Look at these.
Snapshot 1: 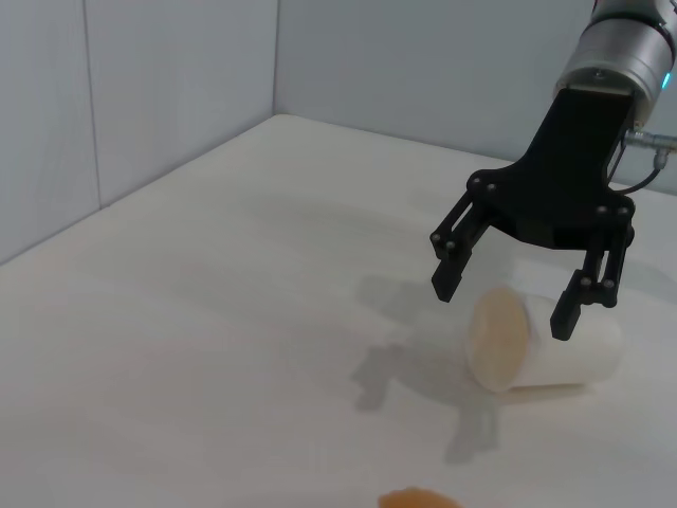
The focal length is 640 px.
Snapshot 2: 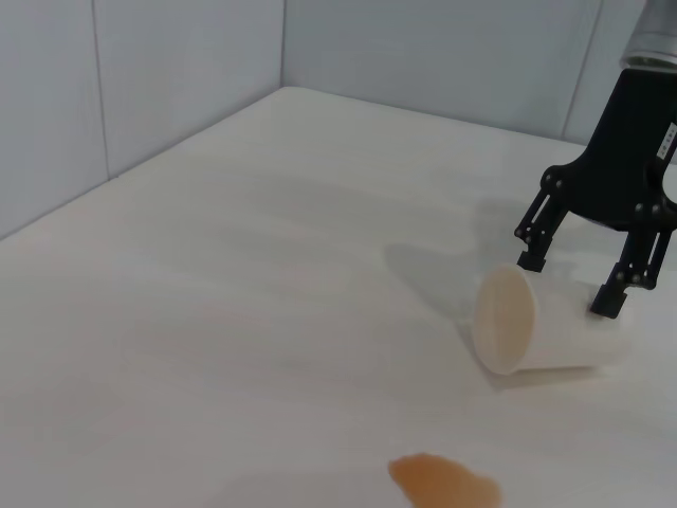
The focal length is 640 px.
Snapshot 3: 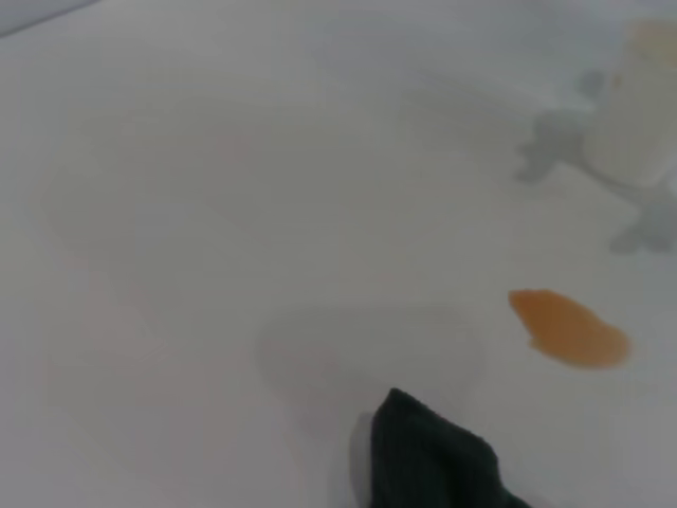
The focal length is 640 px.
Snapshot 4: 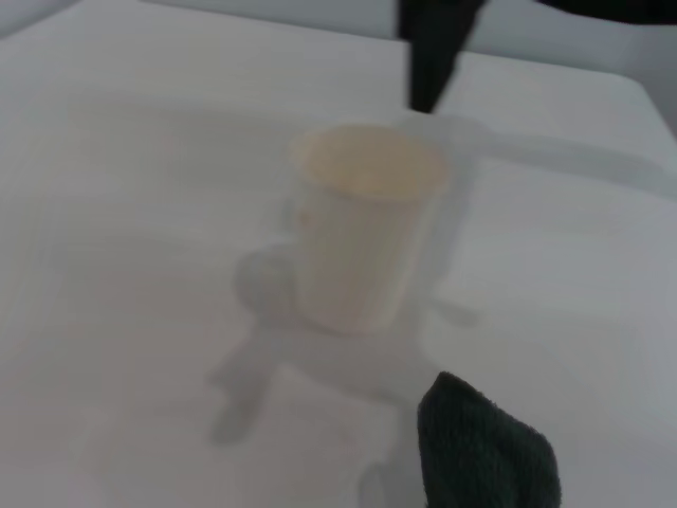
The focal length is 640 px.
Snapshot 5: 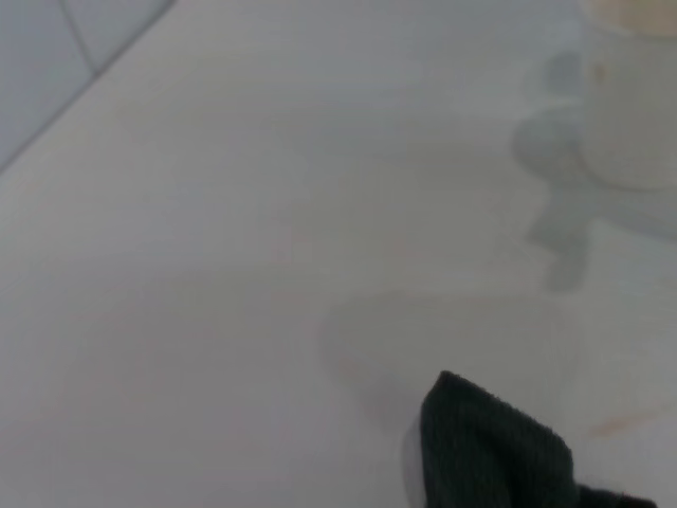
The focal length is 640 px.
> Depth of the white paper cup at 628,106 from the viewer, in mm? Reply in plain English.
The camera is separated from the white paper cup at 628,106 by 279 mm.
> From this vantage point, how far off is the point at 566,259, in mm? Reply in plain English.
Relative to the camera, the point at 566,259 sits at a depth of 287 mm.
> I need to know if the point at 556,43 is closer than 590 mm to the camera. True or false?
true
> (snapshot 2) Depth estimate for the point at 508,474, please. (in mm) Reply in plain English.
From where the picture was taken, the point at 508,474 is about 358 mm away.
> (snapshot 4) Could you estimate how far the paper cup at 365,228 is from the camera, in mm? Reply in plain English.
From where the picture was taken, the paper cup at 365,228 is about 272 mm away.
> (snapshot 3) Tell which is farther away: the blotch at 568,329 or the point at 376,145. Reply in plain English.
Depth comparison of the blotch at 568,329 and the point at 376,145: the farther is the point at 376,145.
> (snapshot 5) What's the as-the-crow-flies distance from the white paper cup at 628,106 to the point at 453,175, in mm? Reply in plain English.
As the crow flies, the white paper cup at 628,106 to the point at 453,175 is 89 mm.
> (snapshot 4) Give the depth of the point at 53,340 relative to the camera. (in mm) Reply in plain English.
In camera coordinates, the point at 53,340 has a depth of 286 mm.
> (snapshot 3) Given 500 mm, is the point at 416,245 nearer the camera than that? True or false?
true
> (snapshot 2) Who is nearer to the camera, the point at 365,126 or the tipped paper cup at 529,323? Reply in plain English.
Between the point at 365,126 and the tipped paper cup at 529,323, the one more in the foreground is the tipped paper cup at 529,323.
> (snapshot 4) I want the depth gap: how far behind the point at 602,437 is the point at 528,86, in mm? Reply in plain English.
From the viewpoint, the point at 528,86 is farther than the point at 602,437 by approximately 357 mm.
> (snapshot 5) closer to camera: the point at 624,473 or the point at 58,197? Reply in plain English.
Measured from the camera, the closer of the point at 624,473 and the point at 58,197 is the point at 624,473.
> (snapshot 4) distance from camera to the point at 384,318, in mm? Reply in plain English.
The depth at the point at 384,318 is 322 mm.
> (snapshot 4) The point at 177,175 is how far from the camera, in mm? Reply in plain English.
Looking through the camera, the point at 177,175 is about 416 mm away.
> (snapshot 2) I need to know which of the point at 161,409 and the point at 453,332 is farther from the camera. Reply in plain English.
Between the point at 161,409 and the point at 453,332, the more distant from the lens is the point at 453,332.
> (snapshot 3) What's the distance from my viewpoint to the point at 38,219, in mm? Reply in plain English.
The depth at the point at 38,219 is 304 mm.
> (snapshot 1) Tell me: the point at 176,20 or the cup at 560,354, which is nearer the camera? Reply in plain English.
Between the point at 176,20 and the cup at 560,354, the one closer to the camera is the cup at 560,354.
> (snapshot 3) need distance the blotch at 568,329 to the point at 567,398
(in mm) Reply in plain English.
The direct distance between the blotch at 568,329 and the point at 567,398 works out to 41 mm.
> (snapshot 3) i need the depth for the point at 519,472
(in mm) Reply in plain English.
The camera's distance to the point at 519,472 comes out to 256 mm.
